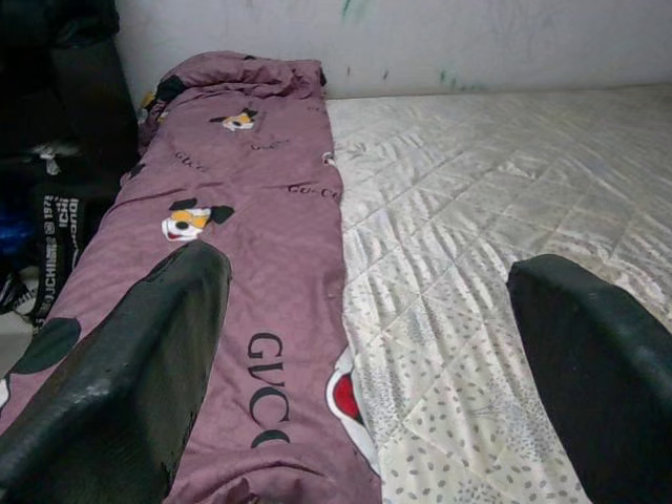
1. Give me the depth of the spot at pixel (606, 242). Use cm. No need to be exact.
Approx. 75 cm.
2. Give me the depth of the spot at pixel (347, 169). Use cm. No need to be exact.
Approx. 98 cm.
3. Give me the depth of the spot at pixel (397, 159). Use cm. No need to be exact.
Approx. 102 cm.
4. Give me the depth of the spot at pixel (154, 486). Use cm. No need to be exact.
Approx. 7 cm.
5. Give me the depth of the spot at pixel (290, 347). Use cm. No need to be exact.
Approx. 53 cm.
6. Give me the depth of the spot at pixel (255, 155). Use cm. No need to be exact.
Approx. 98 cm.
